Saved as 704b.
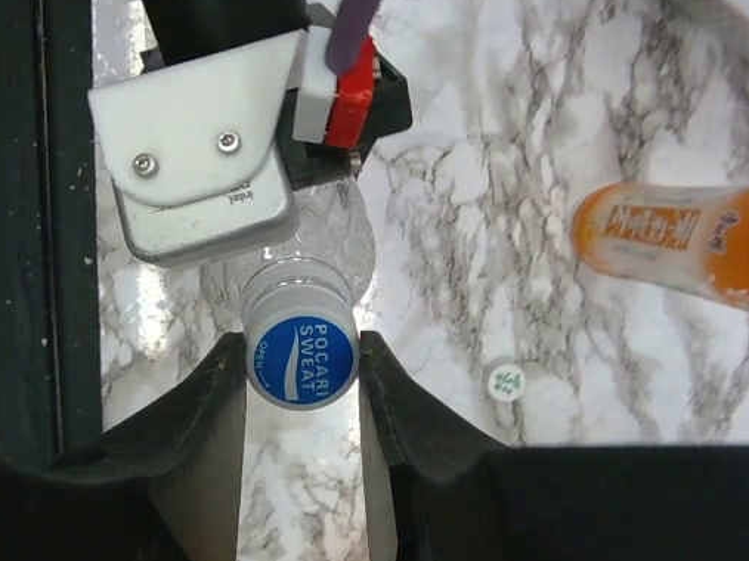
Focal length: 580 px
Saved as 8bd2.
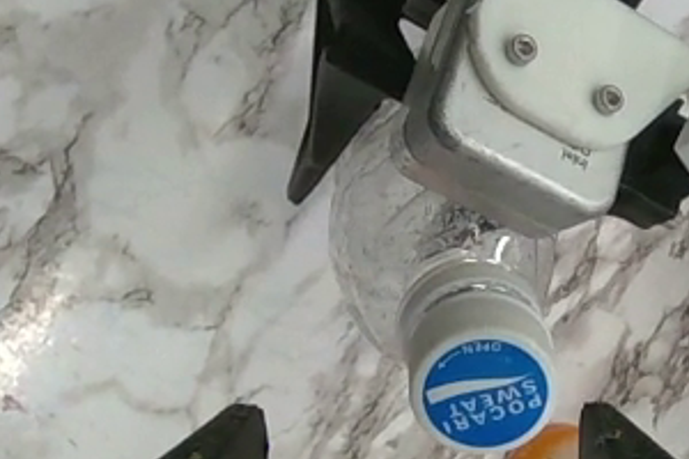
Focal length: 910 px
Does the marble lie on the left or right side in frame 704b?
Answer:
Right.
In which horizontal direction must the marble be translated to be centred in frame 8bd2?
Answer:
Right.
